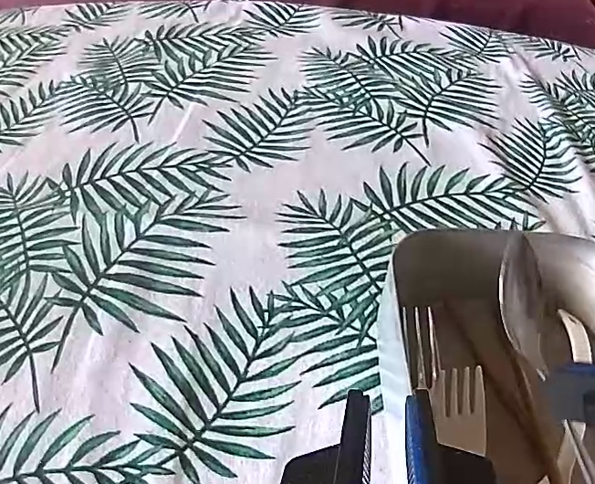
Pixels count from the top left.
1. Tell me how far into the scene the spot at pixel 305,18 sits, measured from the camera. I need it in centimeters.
54.6 centimeters
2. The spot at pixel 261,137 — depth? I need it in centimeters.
39.5 centimeters
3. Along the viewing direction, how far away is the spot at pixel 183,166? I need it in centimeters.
36.9 centimeters
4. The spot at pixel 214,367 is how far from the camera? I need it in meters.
0.263 meters
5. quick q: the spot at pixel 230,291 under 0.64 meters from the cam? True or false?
True
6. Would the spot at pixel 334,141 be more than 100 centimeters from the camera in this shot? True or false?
False
